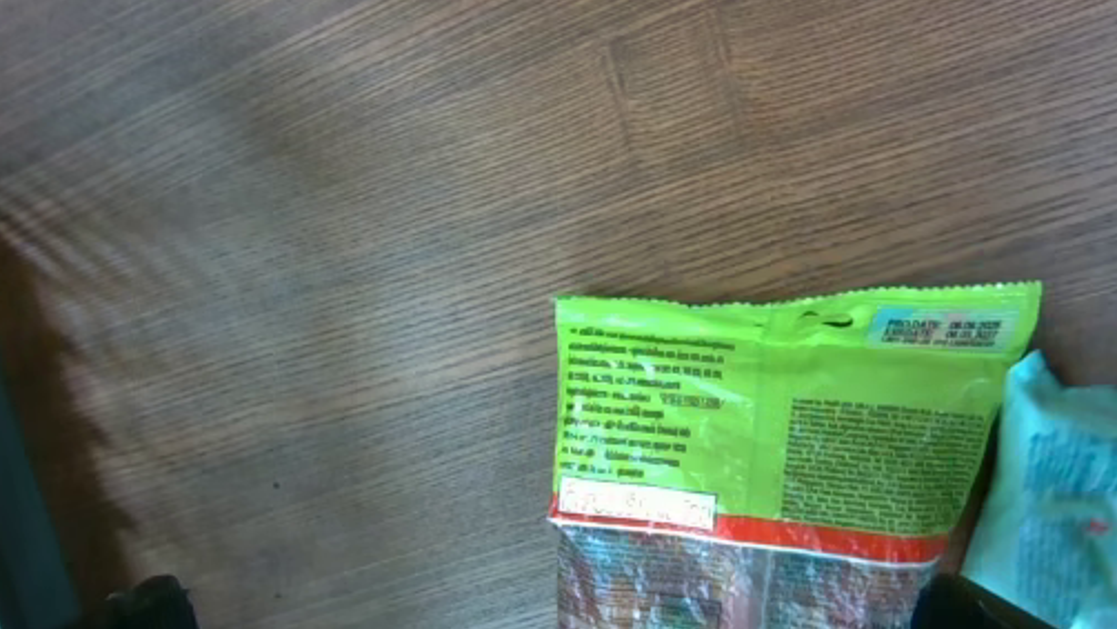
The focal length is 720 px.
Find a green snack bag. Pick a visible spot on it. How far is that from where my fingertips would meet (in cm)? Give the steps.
Where the fingertips would meet: pixel (553, 615), depth ≈ 9.5 cm
Green snack bag: pixel (771, 425), depth ≈ 22.1 cm
Forward = object depth − fingertip depth = 22.1 − 9.5 = 12.6 cm
Right of the fingertips ≈ 6.6 cm
Down from the fingertips ≈ -1.4 cm
Straight-line distance = √(forward² + right² + down²) = √(12.6² + 6.6² + (-1.4)²) = 14.3 cm
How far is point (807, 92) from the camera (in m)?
0.23
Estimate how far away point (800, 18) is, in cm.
23.2
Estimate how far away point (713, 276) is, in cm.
24.6
